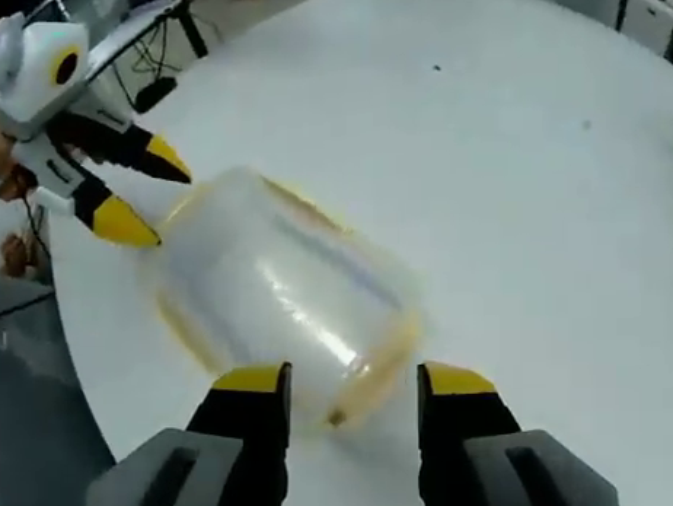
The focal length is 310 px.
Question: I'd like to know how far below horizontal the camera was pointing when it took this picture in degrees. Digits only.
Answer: 60

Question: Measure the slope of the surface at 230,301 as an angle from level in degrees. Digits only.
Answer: 0

